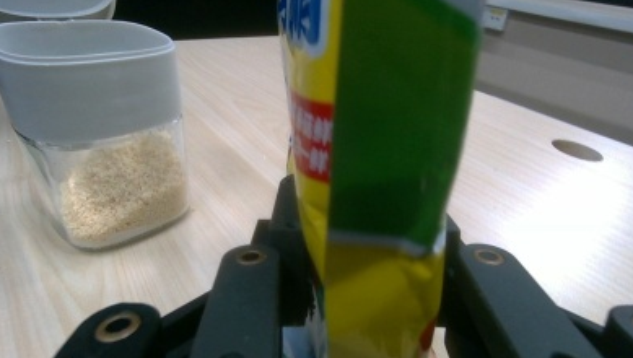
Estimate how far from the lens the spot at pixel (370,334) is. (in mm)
65 millimetres

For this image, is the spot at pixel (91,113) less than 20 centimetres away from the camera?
yep

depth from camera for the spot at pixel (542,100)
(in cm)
143.0 centimetres

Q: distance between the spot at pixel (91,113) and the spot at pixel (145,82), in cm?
2.6 centimetres

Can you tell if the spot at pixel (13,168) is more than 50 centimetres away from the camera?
nope

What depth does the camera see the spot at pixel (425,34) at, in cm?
4.6 centimetres

